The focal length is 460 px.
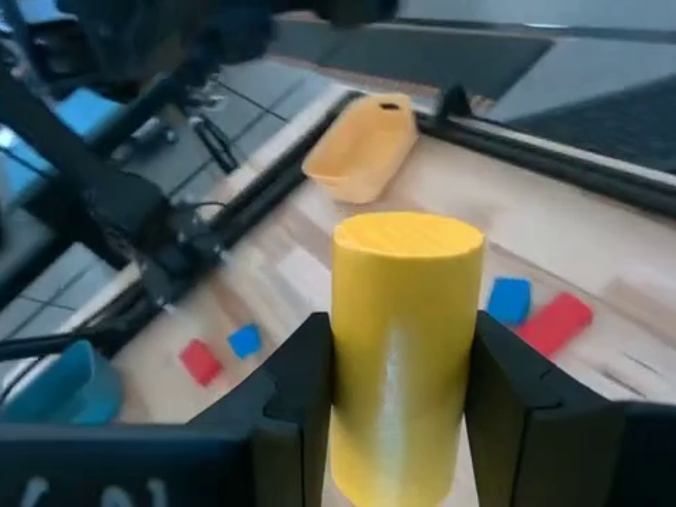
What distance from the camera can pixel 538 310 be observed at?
15.42 inches

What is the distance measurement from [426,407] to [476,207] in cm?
44.2

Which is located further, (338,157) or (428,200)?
(338,157)

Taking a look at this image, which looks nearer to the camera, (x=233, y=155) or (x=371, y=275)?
(x=371, y=275)

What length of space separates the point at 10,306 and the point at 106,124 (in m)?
0.401

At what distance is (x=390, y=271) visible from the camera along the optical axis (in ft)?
0.263

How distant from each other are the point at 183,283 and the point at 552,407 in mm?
632

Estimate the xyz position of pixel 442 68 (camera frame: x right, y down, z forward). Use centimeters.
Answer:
(55.3, -97.6, 240.1)

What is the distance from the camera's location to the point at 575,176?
17.73 inches

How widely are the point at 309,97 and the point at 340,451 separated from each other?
299.4cm

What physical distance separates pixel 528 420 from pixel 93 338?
2.200 ft

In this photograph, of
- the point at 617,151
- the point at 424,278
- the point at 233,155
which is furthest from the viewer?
the point at 233,155

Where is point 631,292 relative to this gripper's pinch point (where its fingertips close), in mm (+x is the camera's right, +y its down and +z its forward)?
(227, 12, 256)

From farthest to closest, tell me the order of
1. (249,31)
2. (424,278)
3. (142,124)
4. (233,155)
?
(233,155)
(142,124)
(249,31)
(424,278)

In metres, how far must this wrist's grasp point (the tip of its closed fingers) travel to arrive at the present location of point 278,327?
0.429

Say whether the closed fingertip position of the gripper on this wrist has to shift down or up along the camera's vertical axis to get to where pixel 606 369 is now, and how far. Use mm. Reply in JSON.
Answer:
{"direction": "down", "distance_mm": 68}

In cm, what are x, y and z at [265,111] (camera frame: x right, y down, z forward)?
(-48.8, -95.2, 307.1)

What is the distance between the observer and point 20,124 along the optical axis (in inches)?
18.75

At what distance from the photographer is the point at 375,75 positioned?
2694 mm

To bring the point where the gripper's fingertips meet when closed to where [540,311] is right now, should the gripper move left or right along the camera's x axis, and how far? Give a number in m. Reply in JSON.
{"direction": "right", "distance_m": 0.157}

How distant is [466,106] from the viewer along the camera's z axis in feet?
1.984

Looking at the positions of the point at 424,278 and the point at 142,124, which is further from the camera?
the point at 142,124

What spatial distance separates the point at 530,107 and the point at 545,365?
80.57 inches

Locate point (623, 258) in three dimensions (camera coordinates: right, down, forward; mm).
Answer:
(243, 4, 386)

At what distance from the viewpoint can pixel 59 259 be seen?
0.919 m

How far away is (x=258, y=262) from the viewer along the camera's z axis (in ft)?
2.036

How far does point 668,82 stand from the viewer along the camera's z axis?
84.1 cm
